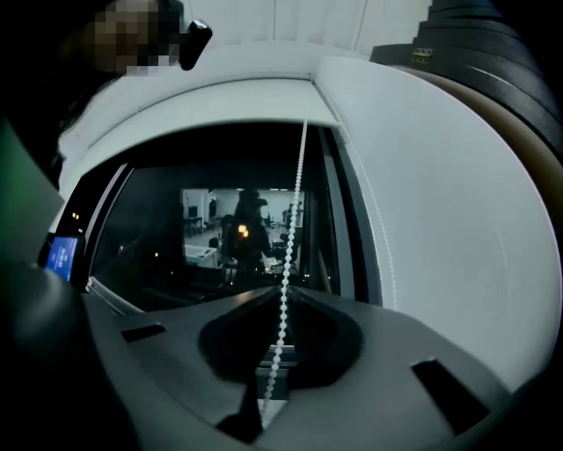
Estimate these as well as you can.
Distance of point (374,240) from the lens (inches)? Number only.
8.9
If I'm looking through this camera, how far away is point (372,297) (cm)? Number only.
18.6
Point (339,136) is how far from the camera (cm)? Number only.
37.2
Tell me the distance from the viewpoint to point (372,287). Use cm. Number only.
19.3
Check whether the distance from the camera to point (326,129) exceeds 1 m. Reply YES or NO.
NO
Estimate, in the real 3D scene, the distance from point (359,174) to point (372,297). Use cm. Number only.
26.7
